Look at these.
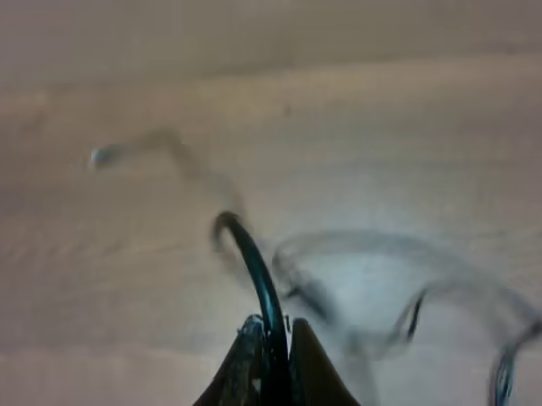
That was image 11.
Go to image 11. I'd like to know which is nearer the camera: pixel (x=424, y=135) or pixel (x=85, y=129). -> Looking at pixel (x=424, y=135) and pixel (x=85, y=129), the camera sits closer to pixel (x=424, y=135).
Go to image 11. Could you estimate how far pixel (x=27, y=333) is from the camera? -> Looking through the camera, pixel (x=27, y=333) is about 43.6 centimetres away.
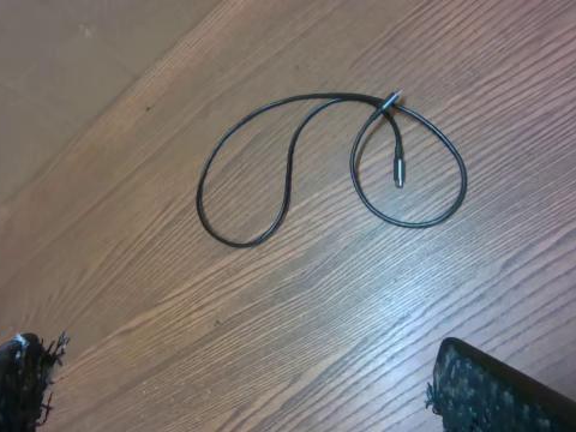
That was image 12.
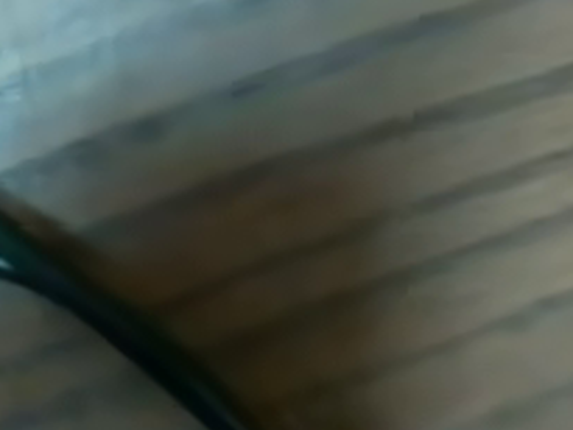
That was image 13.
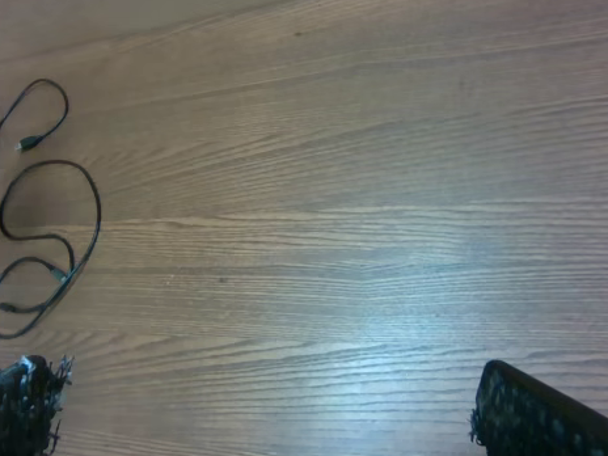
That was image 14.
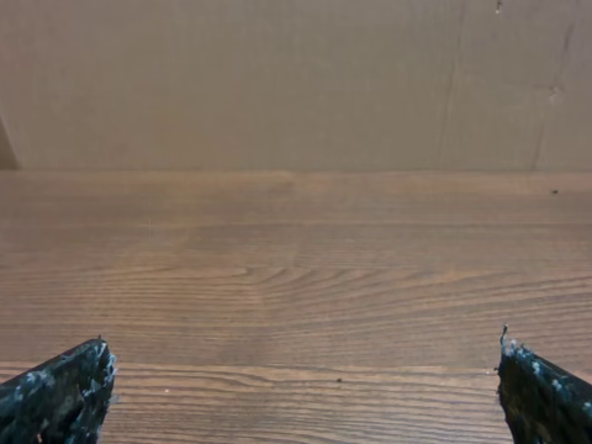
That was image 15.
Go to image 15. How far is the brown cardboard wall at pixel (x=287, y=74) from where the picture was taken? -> The distance from the camera to the brown cardboard wall at pixel (x=287, y=74) comes out to 56.4 centimetres.
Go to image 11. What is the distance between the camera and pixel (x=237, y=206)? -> The z-distance from the camera to pixel (x=237, y=206) is 45.0 centimetres.
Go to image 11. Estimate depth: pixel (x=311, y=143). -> The depth of pixel (x=311, y=143) is 46.5 centimetres.
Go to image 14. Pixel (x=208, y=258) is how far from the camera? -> Pixel (x=208, y=258) lies at roughly 55.9 centimetres from the camera.
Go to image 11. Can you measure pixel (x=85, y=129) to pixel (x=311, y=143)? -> From pixel (x=85, y=129) to pixel (x=311, y=143) it is 32.4 centimetres.
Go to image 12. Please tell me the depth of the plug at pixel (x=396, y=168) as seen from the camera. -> The camera is separated from the plug at pixel (x=396, y=168) by 43.0 centimetres.
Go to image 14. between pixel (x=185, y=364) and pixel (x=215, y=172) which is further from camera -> In terms of distance to the camera, between pixel (x=185, y=364) and pixel (x=215, y=172) the larger belongs to pixel (x=215, y=172).
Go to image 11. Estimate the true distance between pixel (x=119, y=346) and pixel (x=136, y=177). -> Pixel (x=119, y=346) and pixel (x=136, y=177) sit about 20.7 centimetres from each other.
